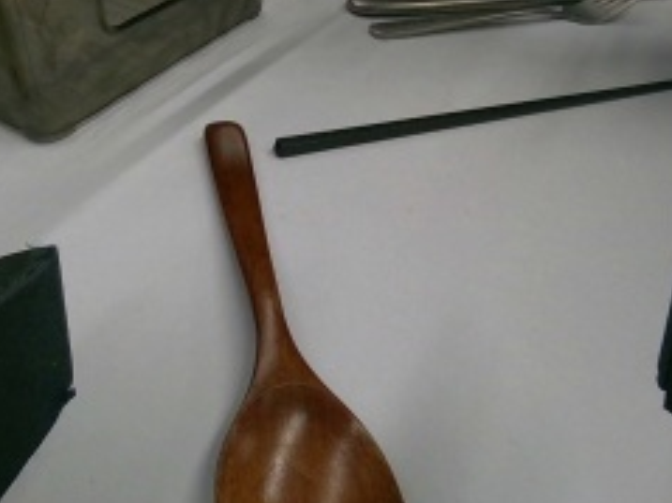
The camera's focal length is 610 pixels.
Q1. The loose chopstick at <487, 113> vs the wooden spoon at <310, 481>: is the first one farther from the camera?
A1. yes

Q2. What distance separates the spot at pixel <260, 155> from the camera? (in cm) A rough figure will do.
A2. I'd estimate 24 centimeters.

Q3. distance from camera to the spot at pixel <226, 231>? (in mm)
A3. The spot at pixel <226, 231> sits about 207 millimeters away.

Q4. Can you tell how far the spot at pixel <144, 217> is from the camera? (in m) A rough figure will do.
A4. Around 0.21 meters.

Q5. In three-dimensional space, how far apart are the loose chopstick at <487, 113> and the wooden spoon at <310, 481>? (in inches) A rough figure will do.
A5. I'd say 8 inches.

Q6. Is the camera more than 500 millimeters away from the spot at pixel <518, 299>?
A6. no

